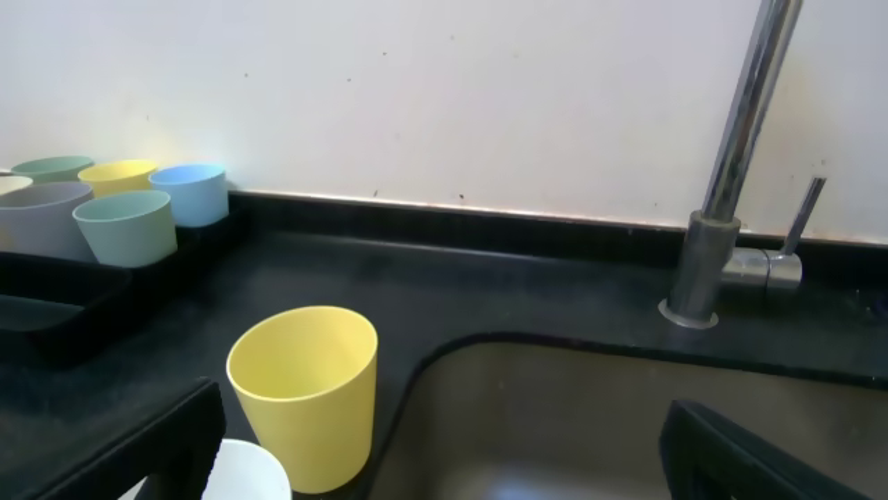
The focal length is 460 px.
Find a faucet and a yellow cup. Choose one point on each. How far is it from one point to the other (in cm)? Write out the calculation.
Faucet: pixel (713, 263), depth: about 36.2 cm
Yellow cup: pixel (300, 367), depth: about 27.5 cm
Gap in the image plane: about 31.0 cm
Depth gap = 36.2 - 27.5 = 8.7 cm
Straight-line distance = sqrt(gap in the image plane^2 + depth gap^2) = sqrt(31.0^2 + 8.7^2) = 32.2 cm
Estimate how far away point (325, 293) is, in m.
0.436
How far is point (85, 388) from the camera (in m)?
0.327
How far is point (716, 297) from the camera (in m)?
0.383
